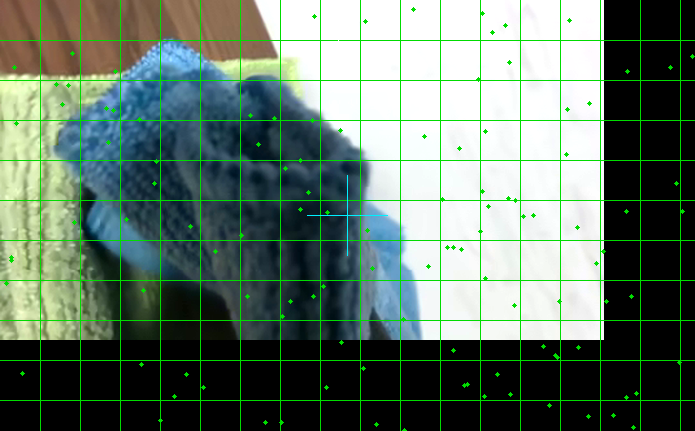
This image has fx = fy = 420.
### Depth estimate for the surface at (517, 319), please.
approx. 29.9 centimetres

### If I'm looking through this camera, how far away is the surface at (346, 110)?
approx. 32.7 centimetres

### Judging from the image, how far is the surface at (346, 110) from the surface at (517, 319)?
approx. 20.3 centimetres

